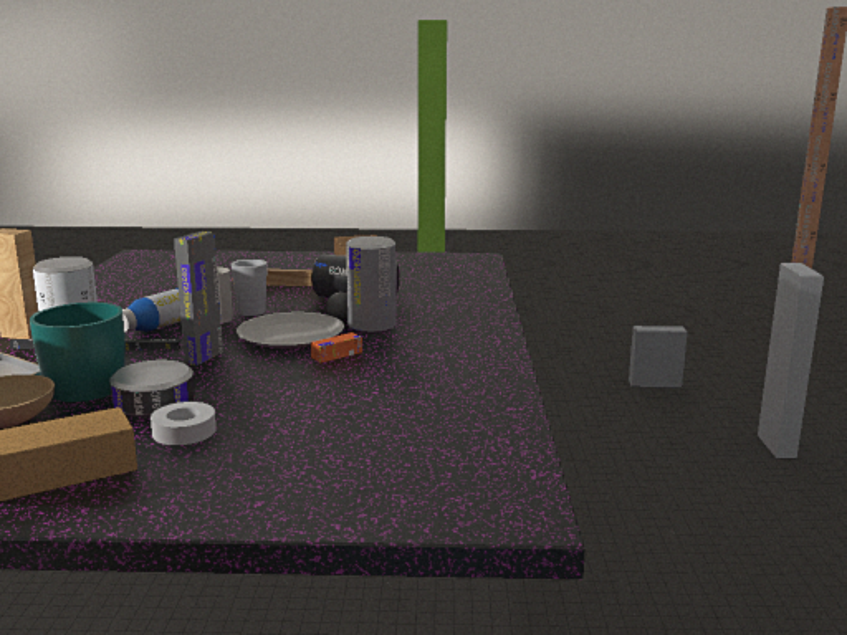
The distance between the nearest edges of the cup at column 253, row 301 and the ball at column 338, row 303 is 3.8 inches.
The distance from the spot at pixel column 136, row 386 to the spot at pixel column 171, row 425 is 3.2 inches.
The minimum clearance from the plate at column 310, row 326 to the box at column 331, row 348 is 0.7 inches.
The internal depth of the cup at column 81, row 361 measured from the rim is 3.3 inches.
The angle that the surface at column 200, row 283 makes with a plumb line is 0 degrees.
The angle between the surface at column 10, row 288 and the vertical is 0 degrees.
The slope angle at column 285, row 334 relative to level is 3 degrees.
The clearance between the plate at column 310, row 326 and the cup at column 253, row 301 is 1.7 inches.
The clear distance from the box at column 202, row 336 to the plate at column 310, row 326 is 1.1 inches.
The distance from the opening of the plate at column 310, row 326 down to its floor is 0.4 inches.
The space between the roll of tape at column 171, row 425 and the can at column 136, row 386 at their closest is 0.6 inches.
